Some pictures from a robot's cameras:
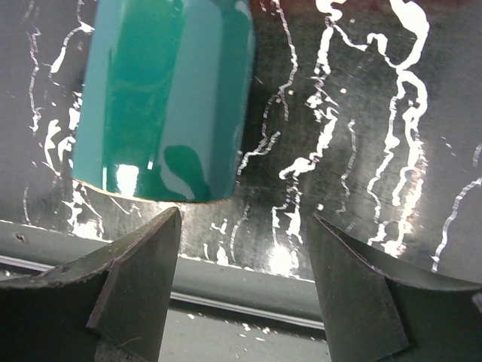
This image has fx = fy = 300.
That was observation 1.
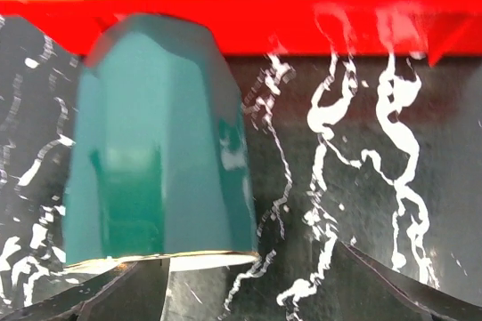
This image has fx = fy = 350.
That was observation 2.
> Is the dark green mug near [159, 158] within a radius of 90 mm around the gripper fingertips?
Yes.
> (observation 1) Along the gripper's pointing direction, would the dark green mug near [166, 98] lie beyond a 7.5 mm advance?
Yes.
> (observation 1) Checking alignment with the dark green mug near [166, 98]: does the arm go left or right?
left
